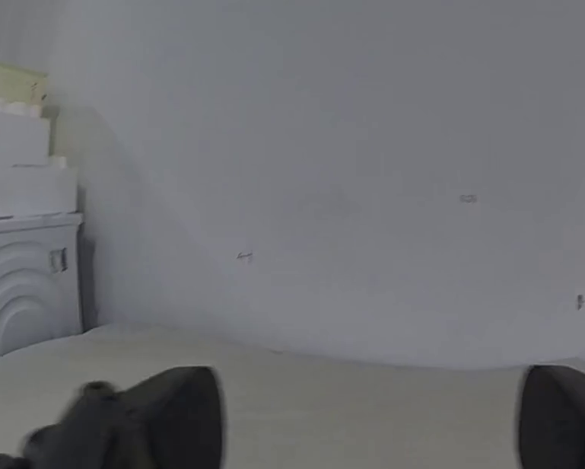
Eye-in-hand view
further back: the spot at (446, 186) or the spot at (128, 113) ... the spot at (128, 113)
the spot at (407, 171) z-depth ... 1.14 m
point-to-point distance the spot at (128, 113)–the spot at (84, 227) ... 0.46 m
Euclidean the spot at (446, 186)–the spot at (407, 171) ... 0.12 m
